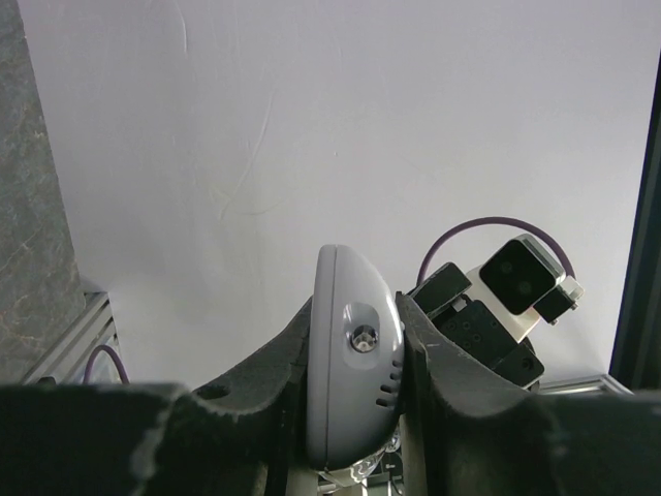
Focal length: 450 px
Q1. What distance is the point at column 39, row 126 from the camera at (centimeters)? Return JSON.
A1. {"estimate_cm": 55.8}

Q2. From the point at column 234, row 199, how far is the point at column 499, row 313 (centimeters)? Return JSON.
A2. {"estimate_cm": 49.1}

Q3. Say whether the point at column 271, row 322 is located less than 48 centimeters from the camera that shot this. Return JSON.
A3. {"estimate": false}

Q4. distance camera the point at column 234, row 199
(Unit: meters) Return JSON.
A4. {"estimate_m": 0.696}

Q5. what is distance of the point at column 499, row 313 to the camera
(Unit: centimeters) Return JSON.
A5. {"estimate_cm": 29.7}

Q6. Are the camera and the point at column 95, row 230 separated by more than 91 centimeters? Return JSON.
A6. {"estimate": false}

